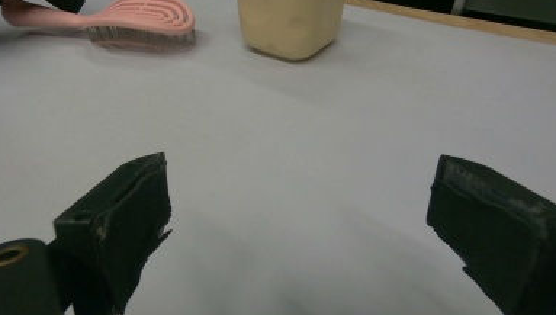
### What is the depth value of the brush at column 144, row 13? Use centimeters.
31.1 centimetres.

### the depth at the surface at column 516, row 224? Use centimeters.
6.8 centimetres.

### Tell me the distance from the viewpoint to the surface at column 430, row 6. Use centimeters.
149.9 centimetres.

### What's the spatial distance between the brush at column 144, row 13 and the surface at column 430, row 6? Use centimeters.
157.0 centimetres.

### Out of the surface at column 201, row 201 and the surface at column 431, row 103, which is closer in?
The surface at column 201, row 201.

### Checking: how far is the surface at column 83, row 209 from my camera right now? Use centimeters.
6.1 centimetres.

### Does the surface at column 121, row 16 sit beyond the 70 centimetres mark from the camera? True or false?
False.

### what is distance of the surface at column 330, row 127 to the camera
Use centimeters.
22.7 centimetres.

